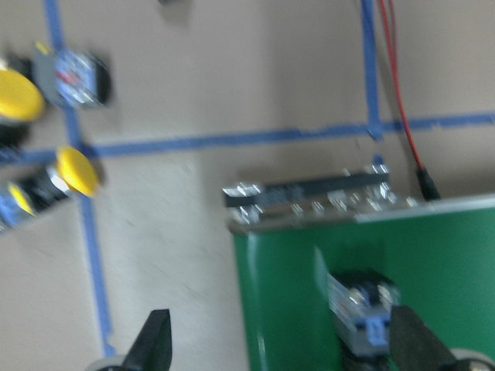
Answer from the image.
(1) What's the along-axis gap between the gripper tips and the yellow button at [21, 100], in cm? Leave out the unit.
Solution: 8.1
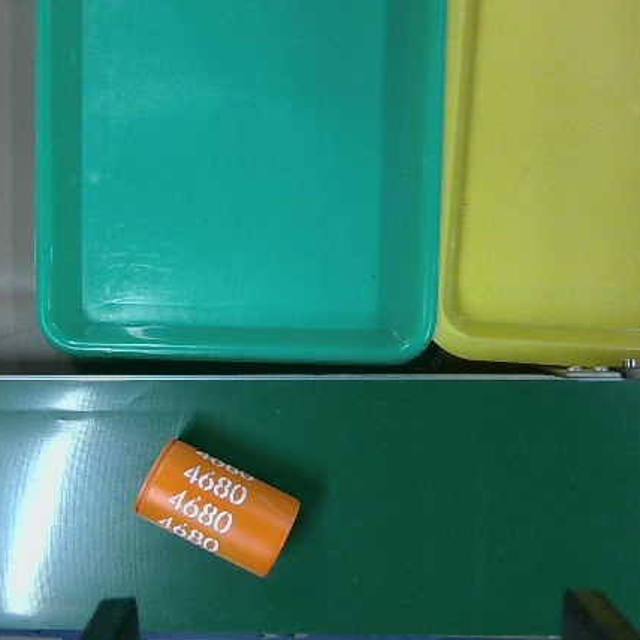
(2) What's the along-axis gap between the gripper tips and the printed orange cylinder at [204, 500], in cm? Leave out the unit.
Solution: 21.5
